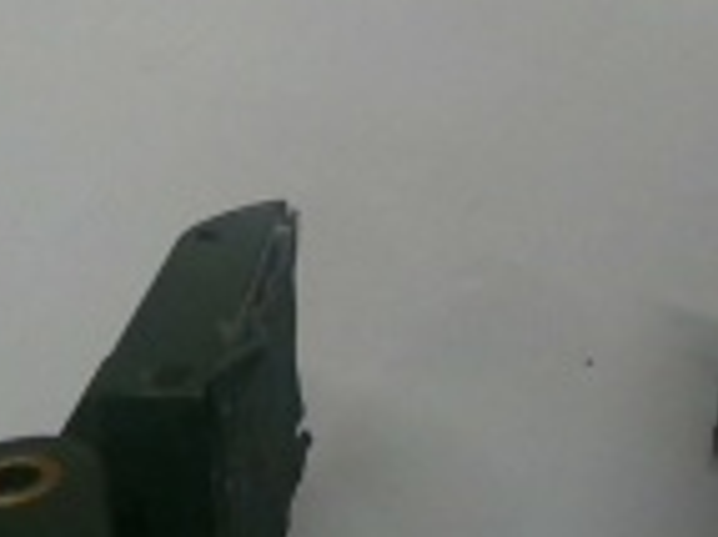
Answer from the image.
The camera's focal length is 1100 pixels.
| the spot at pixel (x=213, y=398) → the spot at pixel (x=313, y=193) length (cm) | 7 |
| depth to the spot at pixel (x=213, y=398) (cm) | 7 |
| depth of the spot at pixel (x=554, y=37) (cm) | 14 |
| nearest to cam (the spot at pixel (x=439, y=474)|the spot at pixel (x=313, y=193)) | spot at pixel (x=439, y=474) |
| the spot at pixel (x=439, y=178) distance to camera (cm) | 13 |
